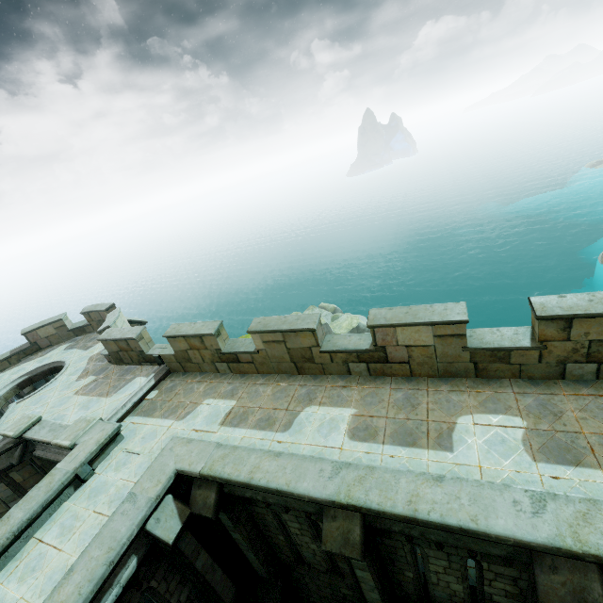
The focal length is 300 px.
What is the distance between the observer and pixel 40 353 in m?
17.6

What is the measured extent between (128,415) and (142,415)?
0.67 m

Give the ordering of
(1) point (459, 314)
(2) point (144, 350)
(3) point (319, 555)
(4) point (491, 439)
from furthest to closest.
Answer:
(2) point (144, 350) > (3) point (319, 555) > (1) point (459, 314) > (4) point (491, 439)

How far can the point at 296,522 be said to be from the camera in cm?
717

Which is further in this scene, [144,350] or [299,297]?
[299,297]

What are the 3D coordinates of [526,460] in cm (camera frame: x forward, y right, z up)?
(564, 420, -297)

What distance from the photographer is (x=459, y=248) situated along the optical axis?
6694cm

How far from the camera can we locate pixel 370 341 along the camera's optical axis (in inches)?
332

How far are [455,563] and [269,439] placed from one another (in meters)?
4.51

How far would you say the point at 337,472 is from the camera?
230 inches

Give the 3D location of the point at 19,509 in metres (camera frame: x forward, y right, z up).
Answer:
(7.37, -6.90, -5.08)

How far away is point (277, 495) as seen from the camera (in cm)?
610

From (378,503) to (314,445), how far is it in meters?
2.31

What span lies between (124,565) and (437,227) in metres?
87.5

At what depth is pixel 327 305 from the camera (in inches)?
1462

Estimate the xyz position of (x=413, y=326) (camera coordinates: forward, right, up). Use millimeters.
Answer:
(7465, 2764, -618)

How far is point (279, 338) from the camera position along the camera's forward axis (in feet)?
30.2

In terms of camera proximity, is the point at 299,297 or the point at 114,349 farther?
the point at 299,297

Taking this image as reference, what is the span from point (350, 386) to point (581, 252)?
58.4m

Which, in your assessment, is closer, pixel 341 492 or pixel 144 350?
pixel 341 492

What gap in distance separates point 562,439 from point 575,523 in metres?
2.02

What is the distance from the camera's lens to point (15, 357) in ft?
56.3

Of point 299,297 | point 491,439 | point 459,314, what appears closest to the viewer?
point 491,439
